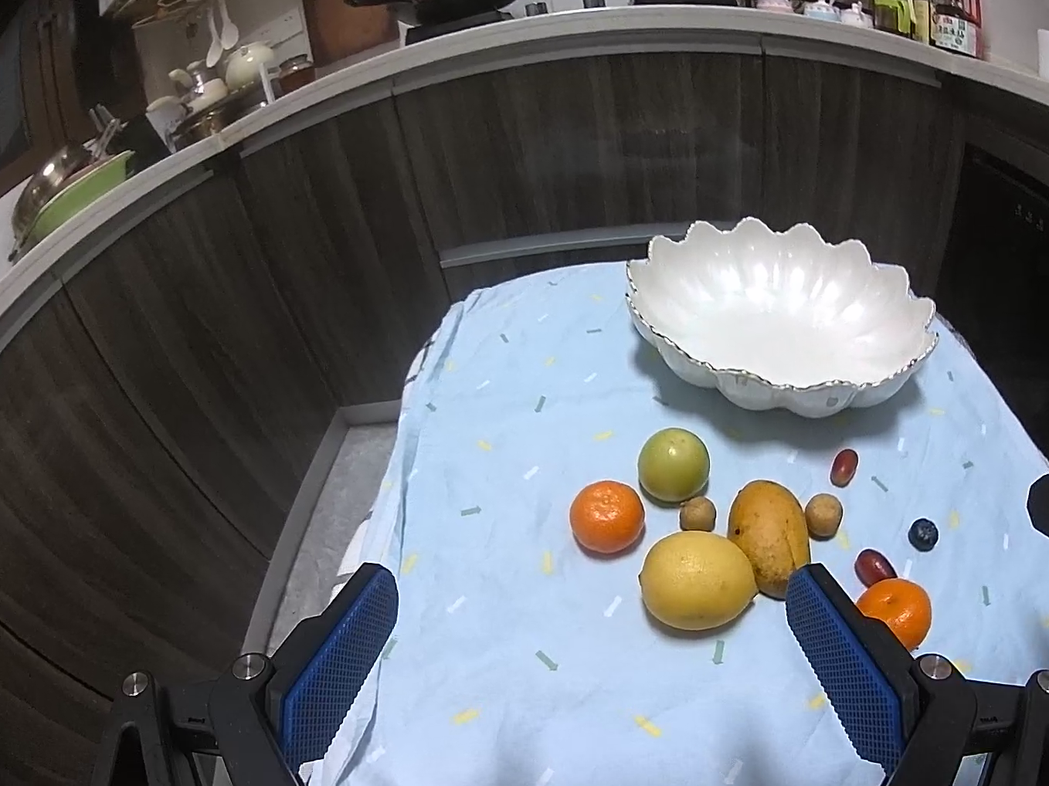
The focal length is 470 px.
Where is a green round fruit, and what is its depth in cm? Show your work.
Location: (672, 466)
Edges: (673, 428), (673, 503)
Span in the image = 503 − 428 = 75 px
True span ≈ 4.9 cm
Distance from the camera = focal length × true span ÷ span in the image = 470 × 4.9 ÷ 75 = 30.7 cm
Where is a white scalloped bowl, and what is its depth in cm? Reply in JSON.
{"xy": [792, 320], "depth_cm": 44.1}
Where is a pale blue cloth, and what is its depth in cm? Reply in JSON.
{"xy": [534, 749], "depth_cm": 20.5}
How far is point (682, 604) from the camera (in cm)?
22.1
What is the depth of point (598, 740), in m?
0.21
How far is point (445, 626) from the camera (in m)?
0.26
